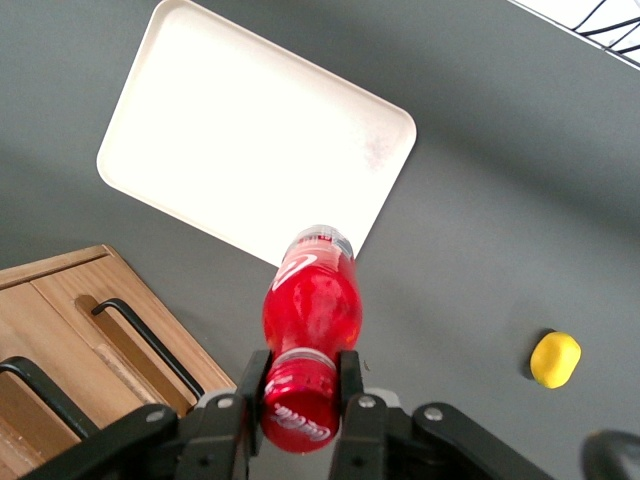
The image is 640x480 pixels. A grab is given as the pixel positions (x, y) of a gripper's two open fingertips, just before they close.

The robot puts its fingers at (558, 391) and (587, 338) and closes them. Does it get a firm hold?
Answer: No

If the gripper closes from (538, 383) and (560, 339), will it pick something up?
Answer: No

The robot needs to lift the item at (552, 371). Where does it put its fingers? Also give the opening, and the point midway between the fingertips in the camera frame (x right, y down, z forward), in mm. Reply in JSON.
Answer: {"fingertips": [[533, 381], [561, 328]], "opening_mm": 90, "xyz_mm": [326, 168, 561]}

